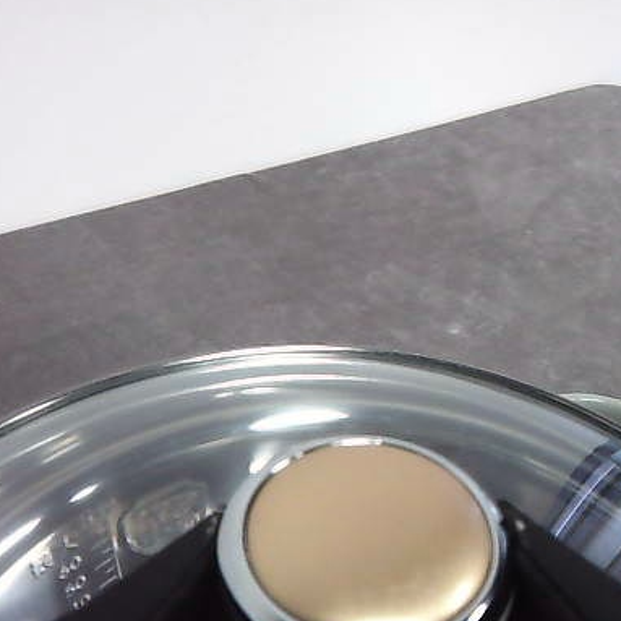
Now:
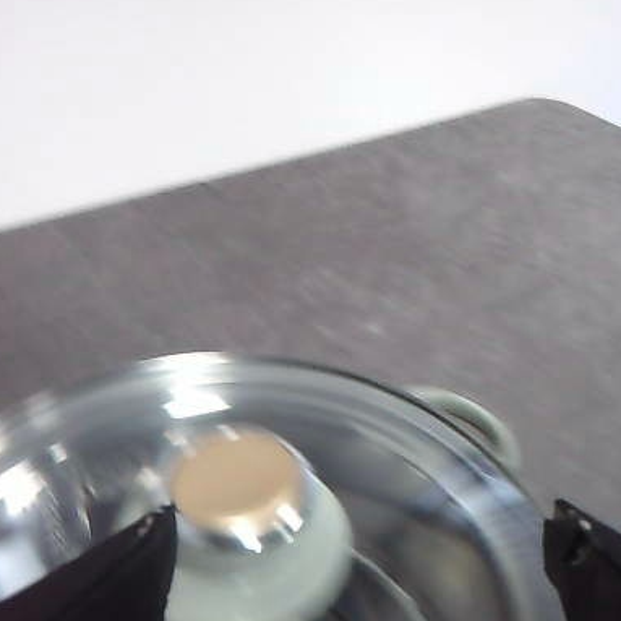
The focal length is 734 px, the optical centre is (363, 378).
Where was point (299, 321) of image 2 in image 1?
[366, 323]
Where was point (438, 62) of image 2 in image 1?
[501, 43]
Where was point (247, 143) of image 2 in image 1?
[295, 133]
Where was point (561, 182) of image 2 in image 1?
out of view
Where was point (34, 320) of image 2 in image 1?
[62, 326]
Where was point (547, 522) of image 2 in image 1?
on the gripper
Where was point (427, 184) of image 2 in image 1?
[495, 173]
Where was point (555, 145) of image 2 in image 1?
out of view
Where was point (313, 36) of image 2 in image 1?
[368, 11]
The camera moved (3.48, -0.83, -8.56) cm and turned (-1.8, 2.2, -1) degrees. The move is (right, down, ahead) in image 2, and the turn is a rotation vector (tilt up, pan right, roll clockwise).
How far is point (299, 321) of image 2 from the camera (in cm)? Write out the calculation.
In image 1: (366, 323)
Lens distortion: small
With the camera's turn undone = (366, 323) rotated by (1.8, -2.2, 1) degrees = (339, 300)
Disparity in x = 339 − 299 = 40 px
Pixels from centre = 339 − 363 = -24 px
Depth = (focal length × move right − pixels from centre × move ahead) ÷ disparity = (734 × 3.48 − (-24) × (-8.56)) ÷ 40 = (2554.32 − 205.44) ÷ 40 = 2348.88 ÷ 40 = 58.7 cm
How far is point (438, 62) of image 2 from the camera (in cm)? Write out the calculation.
In image 1: (501, 43)
Lens distortion: small
With the camera's turn undone = (501, 43) rotated by (1.8, -2.2, 1) degrees = (480, 19)
Disparity in y = 19 − 62 = -43 px
Pixels from centre = 19 − 378 = -359 px
Depth = (focal length × move down − pixels from centre × move ahead) ÷ disparity = (734 × (-0.83) − (-359) × (-8.56)) ÷ (-43) = (-609.22 − 3073.04) ÷ (-43) = -3682.26 ÷ (-43) = 85.6 cm
